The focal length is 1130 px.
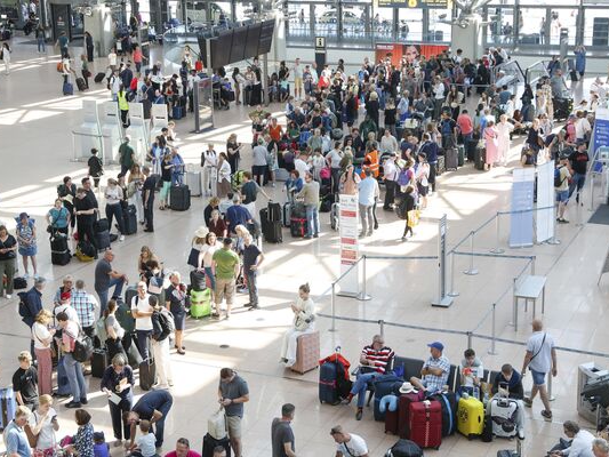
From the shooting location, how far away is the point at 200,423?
1372 centimetres

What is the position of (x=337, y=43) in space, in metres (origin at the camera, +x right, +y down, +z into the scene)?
(1.36, -7.60, 46.50)

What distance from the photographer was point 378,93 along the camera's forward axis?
32.8 metres

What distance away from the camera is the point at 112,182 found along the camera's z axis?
20.7 meters

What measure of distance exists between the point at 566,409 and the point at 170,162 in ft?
37.6

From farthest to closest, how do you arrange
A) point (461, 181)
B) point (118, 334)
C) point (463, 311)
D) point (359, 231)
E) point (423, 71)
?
point (423, 71) > point (461, 181) > point (359, 231) > point (463, 311) > point (118, 334)

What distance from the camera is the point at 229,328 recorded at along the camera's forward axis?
1675cm

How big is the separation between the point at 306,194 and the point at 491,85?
44.8 ft

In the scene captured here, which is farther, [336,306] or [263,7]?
[263,7]

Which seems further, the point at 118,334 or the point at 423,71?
the point at 423,71

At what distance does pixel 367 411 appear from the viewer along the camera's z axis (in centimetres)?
1393

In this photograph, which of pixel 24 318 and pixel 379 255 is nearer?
pixel 24 318

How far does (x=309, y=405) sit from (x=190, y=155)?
48.3 feet

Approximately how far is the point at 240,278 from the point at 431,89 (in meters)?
15.9

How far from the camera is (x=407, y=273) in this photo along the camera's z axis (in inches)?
756

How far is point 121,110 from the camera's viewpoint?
3056cm

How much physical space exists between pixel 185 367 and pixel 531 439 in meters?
4.87

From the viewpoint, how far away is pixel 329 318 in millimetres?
16546

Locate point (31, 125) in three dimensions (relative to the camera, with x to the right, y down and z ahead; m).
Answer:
(-8.04, -3.05, 33.28)

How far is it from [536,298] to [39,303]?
712 centimetres

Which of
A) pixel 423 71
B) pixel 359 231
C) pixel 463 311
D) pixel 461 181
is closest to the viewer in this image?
pixel 463 311

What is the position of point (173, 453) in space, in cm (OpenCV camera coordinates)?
(-135, 231, 1162)

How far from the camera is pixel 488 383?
13.6m
